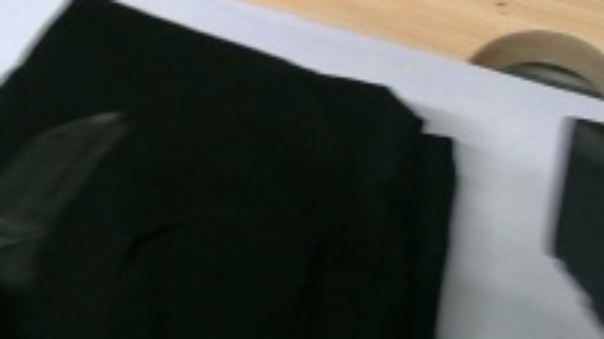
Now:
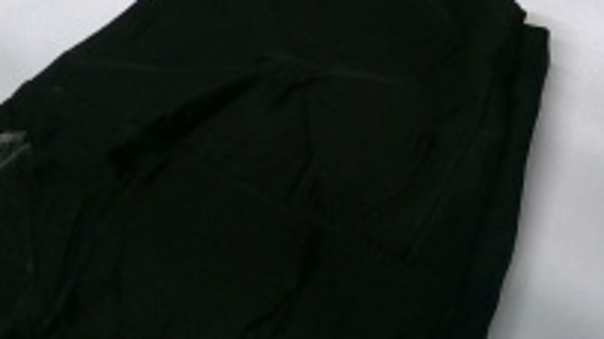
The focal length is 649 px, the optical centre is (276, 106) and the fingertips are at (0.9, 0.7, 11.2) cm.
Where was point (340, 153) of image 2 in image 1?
[201, 331]
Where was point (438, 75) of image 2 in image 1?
[322, 211]
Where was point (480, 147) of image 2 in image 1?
[379, 315]
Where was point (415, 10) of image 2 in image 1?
[292, 118]
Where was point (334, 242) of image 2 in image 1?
out of view
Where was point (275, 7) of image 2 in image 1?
[127, 121]
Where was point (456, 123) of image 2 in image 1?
[347, 279]
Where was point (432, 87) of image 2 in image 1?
[315, 227]
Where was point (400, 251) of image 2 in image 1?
out of view
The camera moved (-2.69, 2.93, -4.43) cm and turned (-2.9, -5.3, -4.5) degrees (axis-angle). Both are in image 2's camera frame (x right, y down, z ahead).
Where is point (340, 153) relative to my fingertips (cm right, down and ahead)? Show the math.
In image 1: (201, 331)
Lens distortion: small
With the camera's turn undone = (201, 331) rotated by (2.9, 5.3, 4.5) degrees = (246, 289)
Shift in y = 289 - 153 = 136 px
Pixels from centre = 289 - 106 = 183 px
Depth = (focal length * move down - pixels from centre * move ahead) / shift = (649 * 2.93 - 183 * (-4.43)) / 136 = (1901.57 - (-810.69)) / 136 = 2712.26 / 136 = 19.9 cm
Right of the camera = (x - centre x) * depth / focal length = (340 - 276) * 19.9 / 649 = 2.0 cm
Down from the camera = (y - centre y) * depth / focal length = (153 - 106) * 19.9 / 649 = 1.4 cm
From the fingertips = (right, down, depth) - fingertips = (2.0, 1.4, 19.9) - (0.9, 0.7, 11.2) = (1.1, 0.7, 8.7) cm
Would the fingertips close on that exact spot? no
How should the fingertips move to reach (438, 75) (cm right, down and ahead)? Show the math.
In image 1: (322, 211)
Lens distortion: small
With the camera's turn undone = (322, 211) rotated by (2.9, 5.3, 4.5) degrees = (375, 184)
Shift in y = 184 - 75 = 109 px
Pixels from centre = 184 - 106 = 78 px
Depth = (focal length * move down - pixels from centre * move ahead) / shift = (649 * 2.93 - 78 * (-4.43)) / 109 = (1901.57 - (-345.54)) / 109 = 2247.11 / 109 = 20.6 cm
Right of the camera = (x - centre x) * depth / focal length = (438 - 276) * 20.6 / 649 = 5.1 cm
Down from the camera = (y - centre y) * depth / focal length = (75 - 106) * 20.6 / 649 = -1.0 cm
From the fingertips = (right, down, depth) - fingertips = (5.1, -1.0, 20.6) - (0.9, 0.7, 11.2) = (4.2, -1.7, 9.4) cm
Would the fingertips close on that exact spot? no
